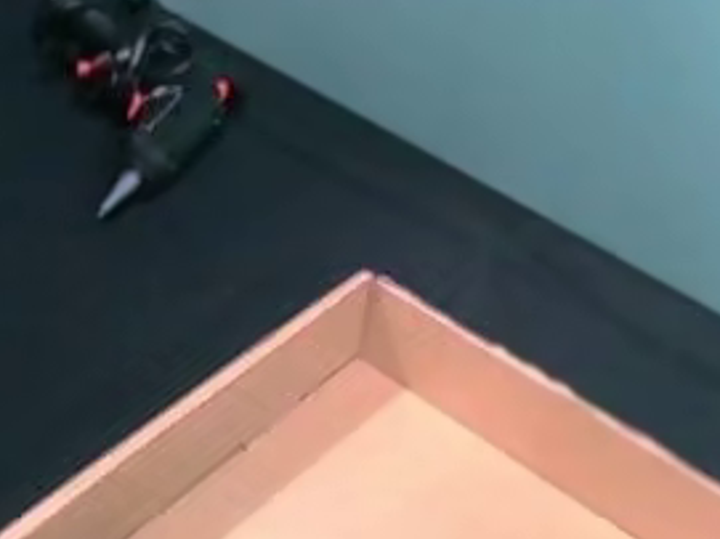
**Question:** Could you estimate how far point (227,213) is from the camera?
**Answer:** Its depth is about 18.1 inches.

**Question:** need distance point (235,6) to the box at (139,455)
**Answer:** About 28.7 inches.

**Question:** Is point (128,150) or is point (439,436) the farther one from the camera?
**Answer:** Point (128,150).

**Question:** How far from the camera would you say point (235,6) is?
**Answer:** Somewhere near 38.2 inches.

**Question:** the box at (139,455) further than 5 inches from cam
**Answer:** yes

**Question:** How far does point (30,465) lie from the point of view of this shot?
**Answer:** 13.5 inches.

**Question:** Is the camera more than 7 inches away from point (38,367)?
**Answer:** yes

